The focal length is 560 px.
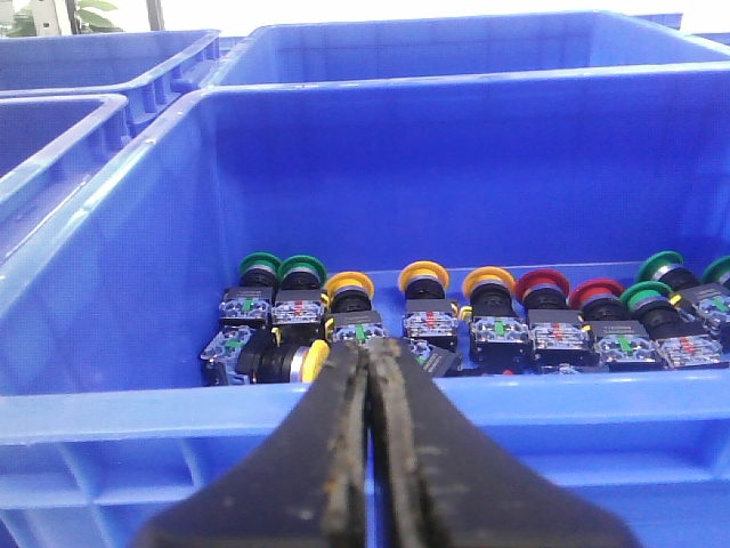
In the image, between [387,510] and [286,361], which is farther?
[286,361]

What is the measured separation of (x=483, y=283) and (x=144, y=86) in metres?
0.298

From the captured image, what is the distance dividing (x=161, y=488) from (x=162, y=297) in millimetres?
163

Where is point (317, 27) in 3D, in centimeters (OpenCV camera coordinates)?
(-5.7, -26.3, 66.6)

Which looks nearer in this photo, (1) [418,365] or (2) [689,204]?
(1) [418,365]

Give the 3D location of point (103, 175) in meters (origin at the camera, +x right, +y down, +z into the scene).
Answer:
(-0.123, -0.035, 0.265)

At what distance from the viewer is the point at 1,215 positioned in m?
0.254

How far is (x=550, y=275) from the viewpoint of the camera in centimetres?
39.9

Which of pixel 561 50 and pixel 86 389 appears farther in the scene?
pixel 561 50

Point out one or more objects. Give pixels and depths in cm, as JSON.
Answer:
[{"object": "push-button bodies", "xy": [536, 333], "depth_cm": 35.7}]

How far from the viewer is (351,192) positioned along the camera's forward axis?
1.409 feet

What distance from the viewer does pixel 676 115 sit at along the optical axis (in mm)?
407

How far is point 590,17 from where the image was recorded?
65.9 centimetres

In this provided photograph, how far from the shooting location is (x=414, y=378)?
3.96 inches

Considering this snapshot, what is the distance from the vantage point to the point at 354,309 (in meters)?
0.381

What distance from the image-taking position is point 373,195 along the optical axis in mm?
431

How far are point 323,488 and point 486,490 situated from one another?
0.018m

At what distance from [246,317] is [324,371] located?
0.914 ft
